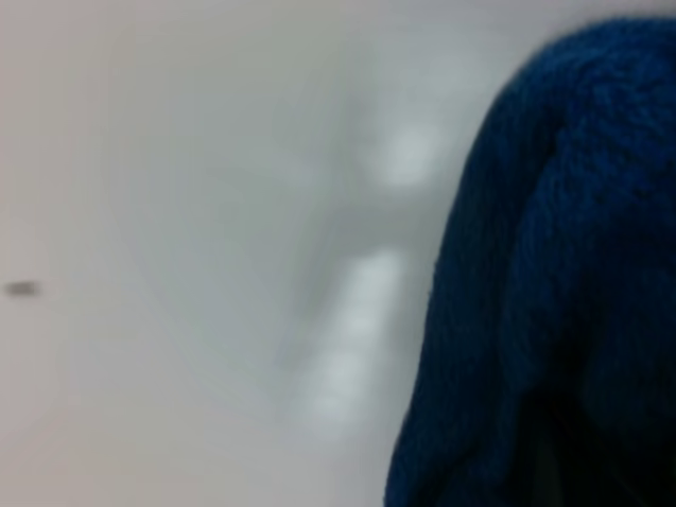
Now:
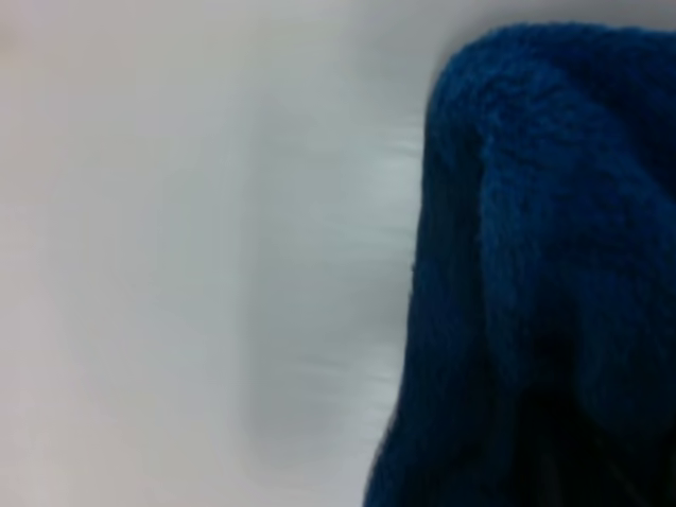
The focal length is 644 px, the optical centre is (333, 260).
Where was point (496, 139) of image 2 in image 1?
moved
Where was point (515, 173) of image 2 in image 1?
moved
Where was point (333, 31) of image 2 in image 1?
out of view
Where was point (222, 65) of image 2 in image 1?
out of view
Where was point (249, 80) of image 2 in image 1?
out of view
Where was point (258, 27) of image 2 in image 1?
out of view
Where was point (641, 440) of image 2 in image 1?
on the gripper
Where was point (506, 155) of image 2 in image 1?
moved
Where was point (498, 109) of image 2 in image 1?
moved
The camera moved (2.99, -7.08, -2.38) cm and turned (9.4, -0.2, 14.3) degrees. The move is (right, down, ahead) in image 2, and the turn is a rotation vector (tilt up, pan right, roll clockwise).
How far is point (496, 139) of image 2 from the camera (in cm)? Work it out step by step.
Same point in image 1: it moved, so can't triangulate
Depth: about 11.9 cm
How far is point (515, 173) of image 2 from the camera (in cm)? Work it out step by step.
Same point in image 1: it moved, so can't triangulate
Depth: about 11.7 cm
